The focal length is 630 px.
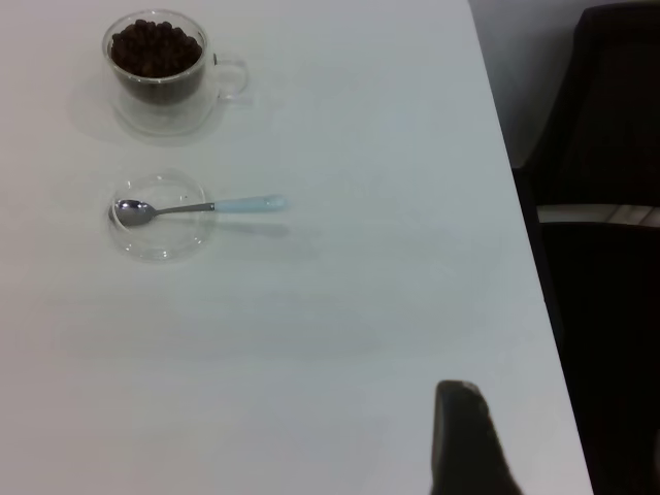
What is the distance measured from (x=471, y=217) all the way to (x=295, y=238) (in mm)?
163

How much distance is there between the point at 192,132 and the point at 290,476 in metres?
0.32

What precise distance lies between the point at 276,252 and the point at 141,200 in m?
0.13

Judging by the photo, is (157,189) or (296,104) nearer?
(157,189)

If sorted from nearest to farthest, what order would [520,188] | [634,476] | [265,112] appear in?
[265,112] < [634,476] < [520,188]

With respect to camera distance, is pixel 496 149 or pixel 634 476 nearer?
pixel 496 149

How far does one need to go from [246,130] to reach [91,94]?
15.0 cm

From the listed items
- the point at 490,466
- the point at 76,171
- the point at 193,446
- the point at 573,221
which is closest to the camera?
the point at 490,466

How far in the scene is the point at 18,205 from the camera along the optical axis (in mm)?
526

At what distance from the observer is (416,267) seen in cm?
53.8

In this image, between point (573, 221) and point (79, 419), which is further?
point (573, 221)

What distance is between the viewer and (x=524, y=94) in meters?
0.97

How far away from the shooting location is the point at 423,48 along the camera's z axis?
67.4 centimetres

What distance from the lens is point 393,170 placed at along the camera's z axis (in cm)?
58.9

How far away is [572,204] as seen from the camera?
97.2 cm

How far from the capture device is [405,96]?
0.64m

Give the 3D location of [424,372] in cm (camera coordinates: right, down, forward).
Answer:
(7.8, 9.4, 49.0)

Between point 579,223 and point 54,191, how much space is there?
2.546ft

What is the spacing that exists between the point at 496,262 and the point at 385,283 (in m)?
0.10

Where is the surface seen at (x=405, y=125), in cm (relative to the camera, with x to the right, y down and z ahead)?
(8.0, -12.6, 61.8)

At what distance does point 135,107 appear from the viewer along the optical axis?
1.864 ft

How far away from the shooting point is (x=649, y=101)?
791 millimetres

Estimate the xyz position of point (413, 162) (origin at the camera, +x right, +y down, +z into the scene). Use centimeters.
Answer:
(8.4, -8.6, 59.6)
